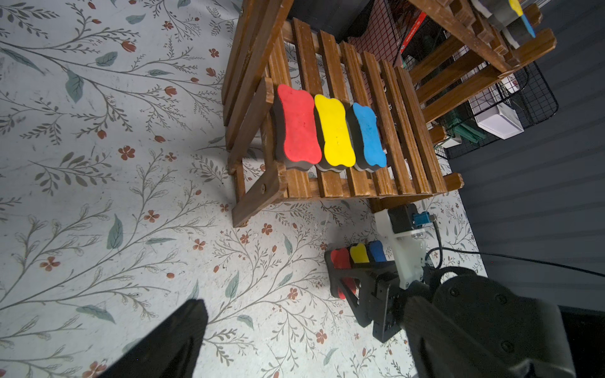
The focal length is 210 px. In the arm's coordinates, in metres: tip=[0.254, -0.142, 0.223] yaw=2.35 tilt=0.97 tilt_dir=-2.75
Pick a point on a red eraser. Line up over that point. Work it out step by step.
Red eraser: pixel (301, 145)
Spot straight below the gripper: (221, 293)
Error right in the image ~ 0.020 m
Error up in the image ~ 0.110 m
Image right, in the arm's axes = (cos(yaw), sin(yaw)) = (cos(2.35), sin(2.35)) = (-0.703, 0.711)
Image up, in the arm's axes = (-sin(yaw), cos(yaw)) = (-0.711, -0.703)
Move = error right * image right + error up * image up = 0.020 * (-0.703, 0.711) + 0.110 * (-0.711, -0.703) = (-0.092, -0.063) m
Target = tip + move = (0.254, -0.142) + (-0.092, -0.063) = (0.162, -0.205) m
Length of the move = sqrt((-0.092)**2 + (-0.063)**2) = 0.112 m
Lined up before moving (within 0.02 m)? 0.112 >= 0.02, so no
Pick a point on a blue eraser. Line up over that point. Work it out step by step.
Blue eraser: pixel (375, 246)
Spot straight below the gripper: (221, 293)
Error right in the image ~ 0.253 m
Error up in the image ~ 0.069 m
Image right, in the arm's axes = (cos(yaw), sin(yaw)) = (cos(2.35), sin(2.35)) = (-0.703, 0.711)
Image up, in the arm's axes = (-sin(yaw), cos(yaw)) = (-0.711, -0.703)
Move = error right * image right + error up * image up = 0.253 * (-0.703, 0.711) + 0.069 * (-0.711, -0.703) = (-0.227, 0.131) m
Target = tip + move = (0.254, -0.142) + (-0.227, 0.131) = (0.027, -0.011) m
Length of the move = sqrt((-0.227)**2 + 0.131**2) = 0.262 m
Lined up before moving (within 0.02 m)? 0.262 >= 0.02, so no
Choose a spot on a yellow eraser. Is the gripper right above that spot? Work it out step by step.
Yellow eraser: pixel (339, 152)
Spot straight below the gripper: (221, 293)
Error right in the image ~ 0.061 m
Error up in the image ~ 0.116 m
Image right, in the arm's axes = (cos(yaw), sin(yaw)) = (cos(2.35), sin(2.35)) = (-0.703, 0.711)
Image up, in the arm's axes = (-sin(yaw), cos(yaw)) = (-0.711, -0.703)
Move = error right * image right + error up * image up = 0.061 * (-0.703, 0.711) + 0.116 * (-0.711, -0.703) = (-0.125, -0.038) m
Target = tip + move = (0.254, -0.142) + (-0.125, -0.038) = (0.129, -0.180) m
Length of the move = sqrt((-0.125)**2 + (-0.038)**2) = 0.131 m
Lined up (within 0.02 m)? 0.131 >= 0.02, so no
